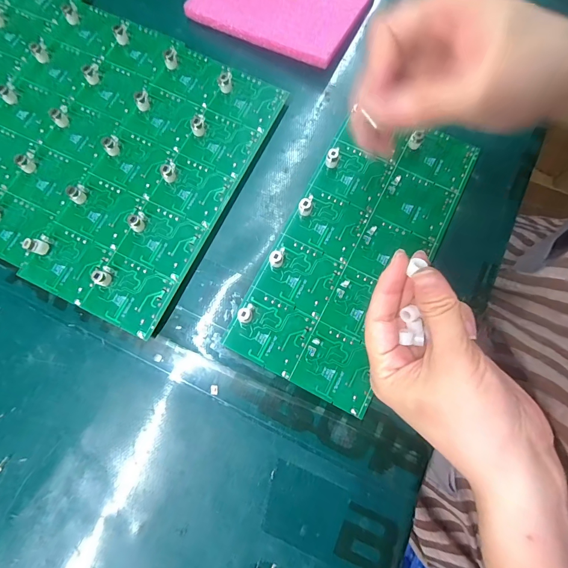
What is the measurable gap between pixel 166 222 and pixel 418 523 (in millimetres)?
312

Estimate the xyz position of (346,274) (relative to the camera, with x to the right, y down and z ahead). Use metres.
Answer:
(0.045, -0.007, 0.251)

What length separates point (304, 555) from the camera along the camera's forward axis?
8.42 inches

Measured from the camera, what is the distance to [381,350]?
0.653 ft

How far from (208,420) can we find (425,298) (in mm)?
160

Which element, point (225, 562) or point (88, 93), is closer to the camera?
point (225, 562)

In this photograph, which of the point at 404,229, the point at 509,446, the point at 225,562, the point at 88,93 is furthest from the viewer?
the point at 88,93

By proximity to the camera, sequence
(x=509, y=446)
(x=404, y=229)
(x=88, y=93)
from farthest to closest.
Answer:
(x=88, y=93), (x=404, y=229), (x=509, y=446)

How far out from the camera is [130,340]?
0.247 m

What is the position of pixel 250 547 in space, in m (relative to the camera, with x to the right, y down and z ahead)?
(-0.021, 0.165, 0.216)

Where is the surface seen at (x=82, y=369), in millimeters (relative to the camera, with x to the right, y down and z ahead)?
(-141, 60, 242)

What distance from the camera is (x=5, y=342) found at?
0.805 ft

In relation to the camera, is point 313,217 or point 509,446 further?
point 313,217

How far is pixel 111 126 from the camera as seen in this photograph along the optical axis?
27.8 cm

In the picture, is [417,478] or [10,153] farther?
[10,153]

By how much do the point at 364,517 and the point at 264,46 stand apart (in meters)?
0.371

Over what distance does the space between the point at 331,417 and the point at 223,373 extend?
0.079 meters

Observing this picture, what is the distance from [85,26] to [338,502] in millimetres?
428

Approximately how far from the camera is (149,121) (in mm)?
279

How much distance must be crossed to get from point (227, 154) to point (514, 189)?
9.26 inches

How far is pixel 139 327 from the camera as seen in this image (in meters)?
0.240

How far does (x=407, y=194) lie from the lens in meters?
0.267

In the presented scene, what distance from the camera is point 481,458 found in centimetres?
16.2
